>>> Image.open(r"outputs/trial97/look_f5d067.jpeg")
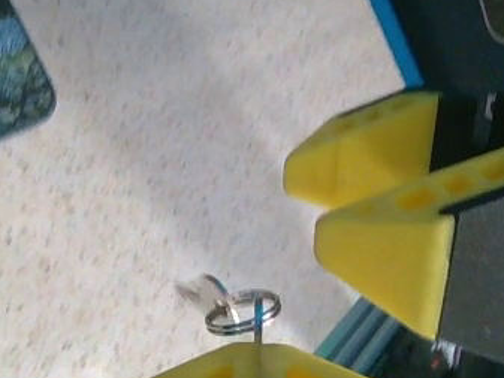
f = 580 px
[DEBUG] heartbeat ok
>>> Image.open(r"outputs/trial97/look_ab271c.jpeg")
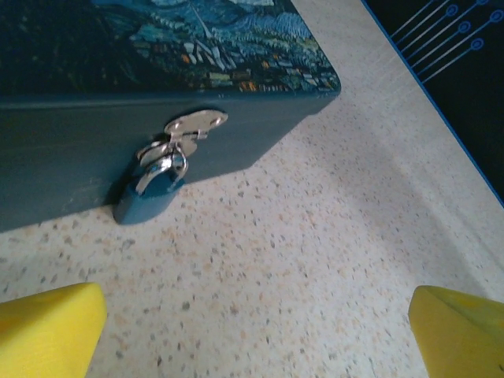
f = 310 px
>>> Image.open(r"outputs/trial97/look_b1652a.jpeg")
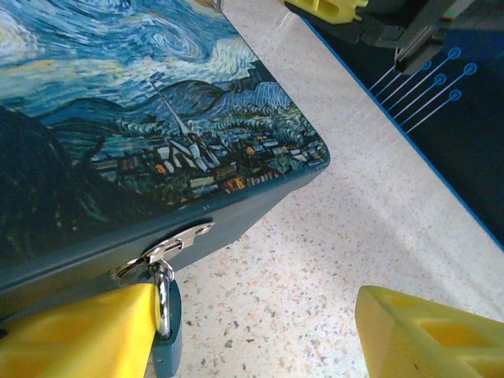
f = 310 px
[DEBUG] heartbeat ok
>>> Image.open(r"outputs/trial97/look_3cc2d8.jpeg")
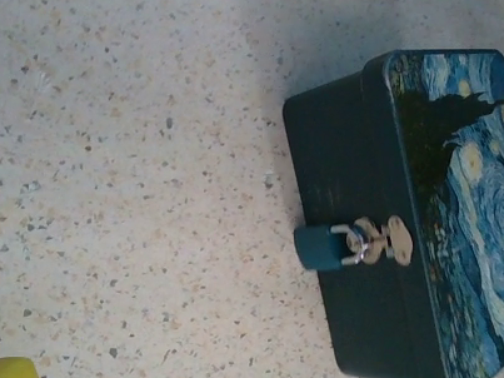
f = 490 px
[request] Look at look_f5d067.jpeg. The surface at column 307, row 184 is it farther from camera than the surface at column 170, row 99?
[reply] No.
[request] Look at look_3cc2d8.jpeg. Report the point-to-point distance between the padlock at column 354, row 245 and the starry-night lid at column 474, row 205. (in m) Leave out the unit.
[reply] 0.070
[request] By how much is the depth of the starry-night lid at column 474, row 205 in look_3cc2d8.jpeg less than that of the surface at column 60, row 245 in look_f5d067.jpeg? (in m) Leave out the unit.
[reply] 0.087
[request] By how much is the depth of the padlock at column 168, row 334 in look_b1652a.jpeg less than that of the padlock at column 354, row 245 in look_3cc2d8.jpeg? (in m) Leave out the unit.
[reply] 0.150
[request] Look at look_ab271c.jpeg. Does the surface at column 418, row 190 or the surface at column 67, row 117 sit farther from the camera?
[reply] surface at column 418, row 190
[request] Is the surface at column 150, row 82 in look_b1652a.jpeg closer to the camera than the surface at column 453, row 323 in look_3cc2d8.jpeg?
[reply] Yes.
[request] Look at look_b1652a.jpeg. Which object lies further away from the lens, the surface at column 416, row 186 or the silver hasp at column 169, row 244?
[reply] surface at column 416, row 186
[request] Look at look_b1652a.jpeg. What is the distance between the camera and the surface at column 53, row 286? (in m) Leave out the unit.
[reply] 0.062
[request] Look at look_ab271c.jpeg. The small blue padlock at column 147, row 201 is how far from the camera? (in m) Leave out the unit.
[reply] 0.121
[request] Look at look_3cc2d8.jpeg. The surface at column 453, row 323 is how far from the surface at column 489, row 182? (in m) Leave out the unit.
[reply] 0.086
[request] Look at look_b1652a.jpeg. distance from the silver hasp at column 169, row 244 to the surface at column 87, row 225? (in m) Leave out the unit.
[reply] 0.025
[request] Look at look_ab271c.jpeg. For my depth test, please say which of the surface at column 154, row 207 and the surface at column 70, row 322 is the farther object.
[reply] surface at column 154, row 207
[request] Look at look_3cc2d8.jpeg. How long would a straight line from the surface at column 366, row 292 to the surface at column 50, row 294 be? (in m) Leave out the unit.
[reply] 0.150
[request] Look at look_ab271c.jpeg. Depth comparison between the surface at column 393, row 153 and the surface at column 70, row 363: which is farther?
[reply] surface at column 393, row 153
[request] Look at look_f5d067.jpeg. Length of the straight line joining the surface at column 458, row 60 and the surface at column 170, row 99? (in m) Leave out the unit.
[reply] 0.405
